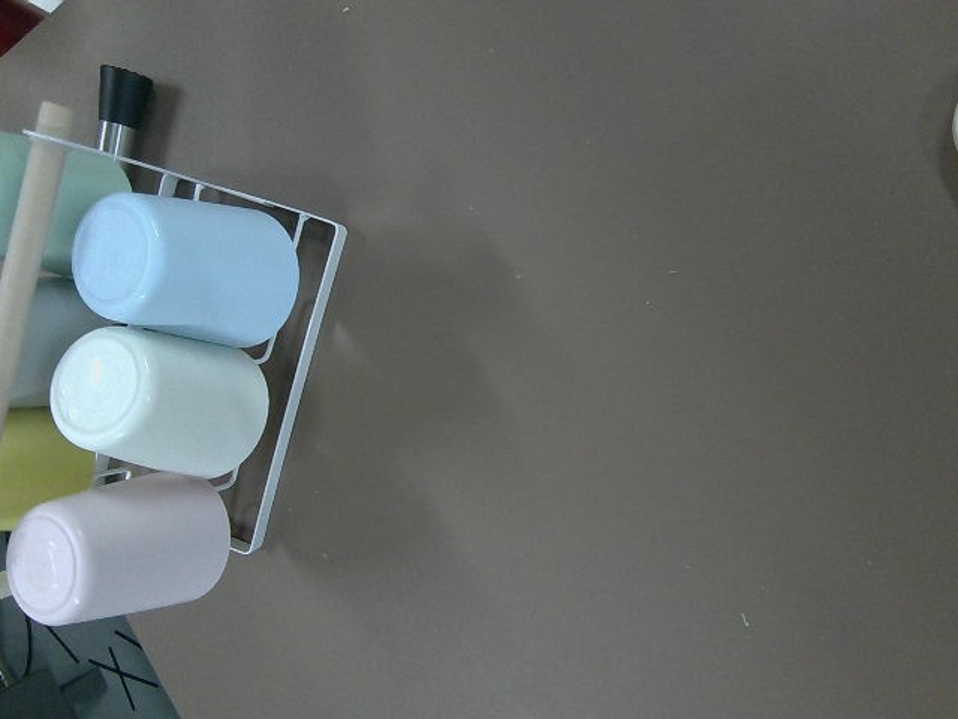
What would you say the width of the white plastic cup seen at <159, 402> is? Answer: 60 mm.
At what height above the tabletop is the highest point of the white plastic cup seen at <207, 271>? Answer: 155 mm.
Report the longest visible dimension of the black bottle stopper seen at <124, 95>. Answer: 54 mm.
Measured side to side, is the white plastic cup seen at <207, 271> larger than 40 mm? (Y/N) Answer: Y.
